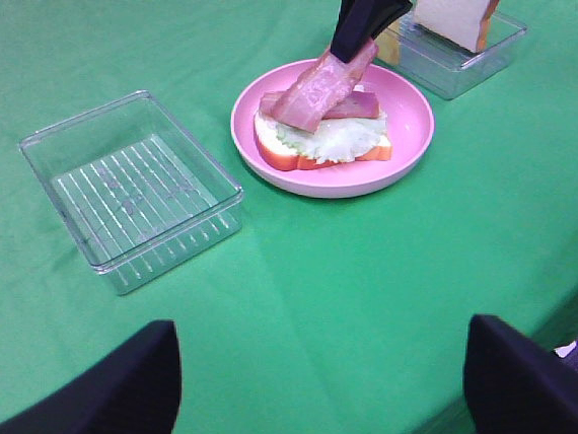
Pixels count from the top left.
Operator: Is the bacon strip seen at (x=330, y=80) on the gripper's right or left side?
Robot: I'm going with right.
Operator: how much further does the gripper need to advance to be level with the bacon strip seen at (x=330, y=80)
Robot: Estimated 15.5in.
